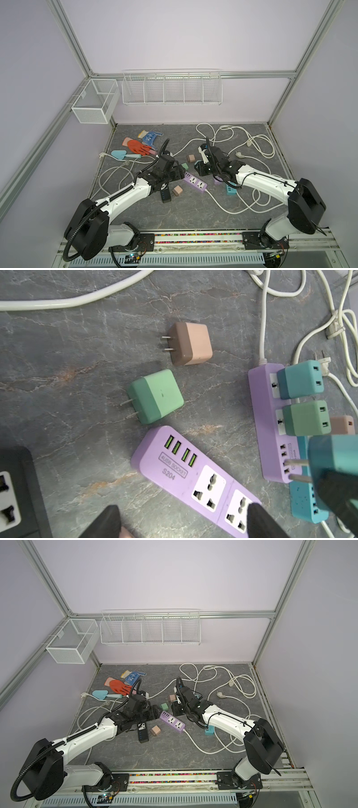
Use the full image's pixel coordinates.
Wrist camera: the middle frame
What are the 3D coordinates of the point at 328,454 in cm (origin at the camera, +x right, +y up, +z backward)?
(8.8, -2.8, -10.8)

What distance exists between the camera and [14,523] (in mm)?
120

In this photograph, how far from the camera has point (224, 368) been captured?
10.59 inches

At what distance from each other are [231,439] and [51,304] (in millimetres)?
245

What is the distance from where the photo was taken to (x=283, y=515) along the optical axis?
28.2 centimetres

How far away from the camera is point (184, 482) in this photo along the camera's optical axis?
0.590ft

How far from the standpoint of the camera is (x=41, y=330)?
171 millimetres

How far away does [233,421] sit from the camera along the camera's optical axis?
10.29 inches

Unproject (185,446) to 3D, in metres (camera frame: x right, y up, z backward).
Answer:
(0.007, -0.040, -0.186)

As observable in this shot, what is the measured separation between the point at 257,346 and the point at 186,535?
0.278m

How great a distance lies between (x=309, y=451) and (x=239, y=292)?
0.280 meters

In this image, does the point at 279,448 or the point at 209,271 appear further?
the point at 209,271

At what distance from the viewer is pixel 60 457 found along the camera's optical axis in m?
0.162

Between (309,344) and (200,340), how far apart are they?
30.9cm

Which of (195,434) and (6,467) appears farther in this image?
(195,434)

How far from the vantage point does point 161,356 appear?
224 mm

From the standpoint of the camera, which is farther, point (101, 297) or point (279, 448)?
point (279, 448)

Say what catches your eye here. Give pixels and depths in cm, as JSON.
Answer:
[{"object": "purple socket strip", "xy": [198, 484], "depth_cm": 18.7}]
